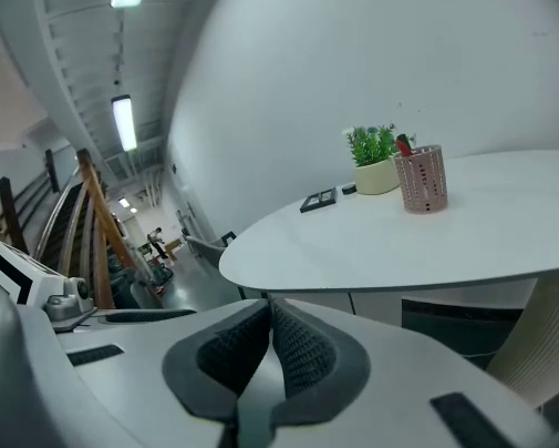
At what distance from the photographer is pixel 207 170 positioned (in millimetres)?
1728

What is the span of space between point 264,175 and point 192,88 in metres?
1.244

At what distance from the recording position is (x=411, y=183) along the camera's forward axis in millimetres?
250

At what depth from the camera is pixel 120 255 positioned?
5.614ft

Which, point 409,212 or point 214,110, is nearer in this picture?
point 409,212

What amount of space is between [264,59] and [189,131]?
139.2 centimetres

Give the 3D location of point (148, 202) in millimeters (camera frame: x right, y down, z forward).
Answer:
(-3616, -561, 3860)

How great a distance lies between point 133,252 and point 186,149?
1.818 meters

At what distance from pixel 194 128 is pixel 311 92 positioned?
1.476 metres

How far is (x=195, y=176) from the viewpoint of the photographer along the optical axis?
6.903ft

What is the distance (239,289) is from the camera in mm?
1479

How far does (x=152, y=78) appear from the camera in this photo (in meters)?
1.374

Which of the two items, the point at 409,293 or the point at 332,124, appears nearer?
the point at 409,293

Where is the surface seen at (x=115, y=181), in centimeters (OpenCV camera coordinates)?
(-399.9, -99.3, 295.8)

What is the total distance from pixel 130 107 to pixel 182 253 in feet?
12.049

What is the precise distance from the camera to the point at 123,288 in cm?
119.3

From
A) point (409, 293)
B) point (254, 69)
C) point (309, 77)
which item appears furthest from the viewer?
point (254, 69)

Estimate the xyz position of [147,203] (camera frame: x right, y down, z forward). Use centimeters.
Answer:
(-362.7, -52.6, 382.9)

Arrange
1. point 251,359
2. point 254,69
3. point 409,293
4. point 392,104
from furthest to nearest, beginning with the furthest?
point 254,69 → point 392,104 → point 409,293 → point 251,359

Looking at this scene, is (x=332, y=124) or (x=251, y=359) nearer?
(x=251, y=359)

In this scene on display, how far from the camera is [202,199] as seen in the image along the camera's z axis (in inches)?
90.22

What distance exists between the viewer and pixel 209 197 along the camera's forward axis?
2035 mm

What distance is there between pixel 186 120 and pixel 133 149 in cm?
151.1
